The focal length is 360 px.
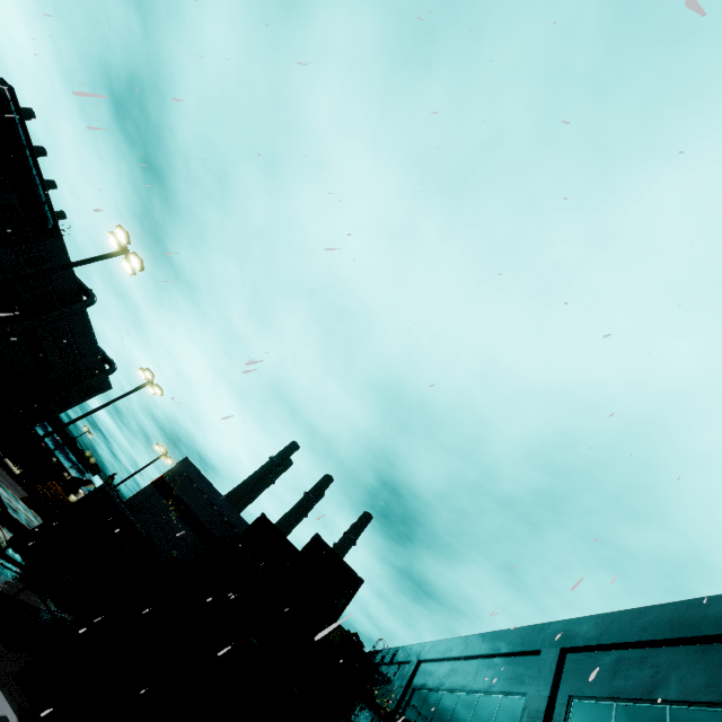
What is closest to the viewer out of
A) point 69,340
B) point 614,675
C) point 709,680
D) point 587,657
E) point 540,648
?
point 709,680

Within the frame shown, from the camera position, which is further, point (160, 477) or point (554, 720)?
point (160, 477)

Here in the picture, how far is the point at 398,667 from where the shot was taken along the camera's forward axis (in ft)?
70.6

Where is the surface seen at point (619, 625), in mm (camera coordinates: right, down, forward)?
(7441, 7603, 10375)

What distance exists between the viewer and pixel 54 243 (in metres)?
37.8

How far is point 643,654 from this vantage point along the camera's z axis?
371 inches

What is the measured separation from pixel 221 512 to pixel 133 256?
904 inches

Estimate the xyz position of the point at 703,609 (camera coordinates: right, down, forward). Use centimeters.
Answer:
(827, 601, 872)

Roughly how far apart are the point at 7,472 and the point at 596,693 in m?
59.4

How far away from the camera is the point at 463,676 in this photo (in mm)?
15438

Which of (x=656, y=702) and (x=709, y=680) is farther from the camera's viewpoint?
(x=656, y=702)

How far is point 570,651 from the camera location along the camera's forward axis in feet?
37.6

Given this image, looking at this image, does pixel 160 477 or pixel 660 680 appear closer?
pixel 660 680

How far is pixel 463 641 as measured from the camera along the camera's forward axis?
17.0 meters

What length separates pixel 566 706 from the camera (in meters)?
10.2

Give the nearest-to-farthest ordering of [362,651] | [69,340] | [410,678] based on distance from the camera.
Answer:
[410,678] < [362,651] < [69,340]

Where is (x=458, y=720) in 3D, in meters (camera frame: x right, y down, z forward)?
(3.76, 13.83, 13.90)

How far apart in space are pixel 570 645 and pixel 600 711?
196 centimetres

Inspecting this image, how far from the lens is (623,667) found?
9648 mm

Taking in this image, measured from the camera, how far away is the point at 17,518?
516 inches

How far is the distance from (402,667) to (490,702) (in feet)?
32.7

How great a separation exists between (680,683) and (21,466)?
60132 millimetres

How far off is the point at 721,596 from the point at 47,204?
51579 mm
